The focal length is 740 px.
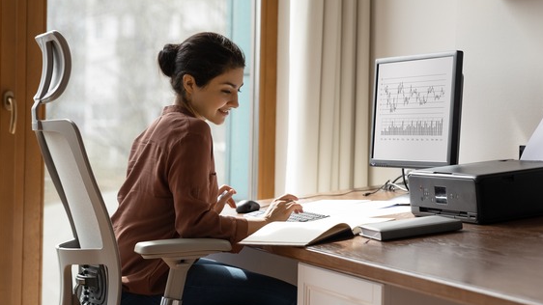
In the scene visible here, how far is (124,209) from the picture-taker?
176 cm

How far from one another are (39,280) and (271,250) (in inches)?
46.7

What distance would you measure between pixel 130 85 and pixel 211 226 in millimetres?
1177

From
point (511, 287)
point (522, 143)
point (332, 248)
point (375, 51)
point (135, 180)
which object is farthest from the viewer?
point (375, 51)

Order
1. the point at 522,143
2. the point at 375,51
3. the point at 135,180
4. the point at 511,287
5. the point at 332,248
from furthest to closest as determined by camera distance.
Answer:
the point at 375,51 → the point at 522,143 → the point at 135,180 → the point at 332,248 → the point at 511,287

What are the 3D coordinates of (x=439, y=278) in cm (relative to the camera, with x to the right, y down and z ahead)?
(26, 20, 116)

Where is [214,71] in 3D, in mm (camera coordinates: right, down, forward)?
(-145, -204, 1877)

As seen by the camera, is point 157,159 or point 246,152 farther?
point 246,152

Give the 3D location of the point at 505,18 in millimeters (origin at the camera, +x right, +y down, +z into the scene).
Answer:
(707, -404, 2247)

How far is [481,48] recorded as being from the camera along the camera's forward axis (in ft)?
7.63

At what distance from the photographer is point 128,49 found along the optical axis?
264 cm

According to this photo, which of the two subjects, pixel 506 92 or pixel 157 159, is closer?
pixel 157 159

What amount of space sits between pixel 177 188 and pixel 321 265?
0.38m

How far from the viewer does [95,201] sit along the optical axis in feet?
5.02

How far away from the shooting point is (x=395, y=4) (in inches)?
113

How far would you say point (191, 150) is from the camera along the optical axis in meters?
1.65

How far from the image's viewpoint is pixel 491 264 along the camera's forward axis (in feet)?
4.10

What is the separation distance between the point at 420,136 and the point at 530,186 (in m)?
0.55

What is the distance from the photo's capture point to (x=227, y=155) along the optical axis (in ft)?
9.79

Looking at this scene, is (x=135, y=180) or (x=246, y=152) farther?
(x=246, y=152)

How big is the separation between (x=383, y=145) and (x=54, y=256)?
1.17 meters

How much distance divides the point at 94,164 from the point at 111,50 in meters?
0.40

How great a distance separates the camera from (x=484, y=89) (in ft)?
7.64
